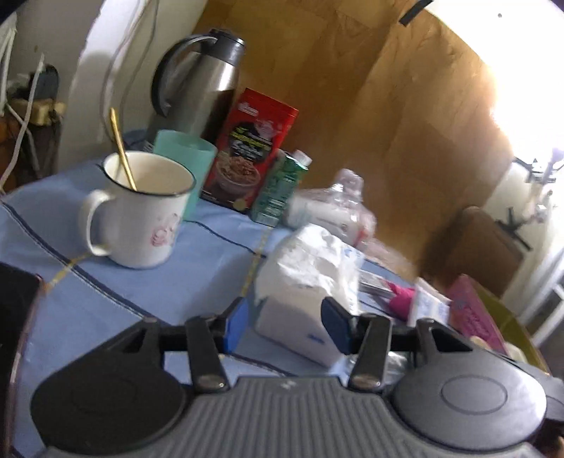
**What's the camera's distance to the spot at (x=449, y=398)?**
From where the picture was taken, the spot at (x=449, y=398) is about 1.8 in away.

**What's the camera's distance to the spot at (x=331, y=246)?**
From where the picture was taken, the spot at (x=331, y=246) is about 10.8 in away.

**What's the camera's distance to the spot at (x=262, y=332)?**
From where the picture was taken, the spot at (x=262, y=332) is about 8.7 in away.

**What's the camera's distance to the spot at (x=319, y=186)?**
From where the picture was taken, the spot at (x=319, y=186) is about 20.1 in away.

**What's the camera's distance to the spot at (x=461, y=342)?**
From where the picture was taken, the spot at (x=461, y=342) is about 2.8 in away.

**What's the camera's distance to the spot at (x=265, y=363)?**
From where the picture was taken, the spot at (x=265, y=363) is about 7.8 in away.

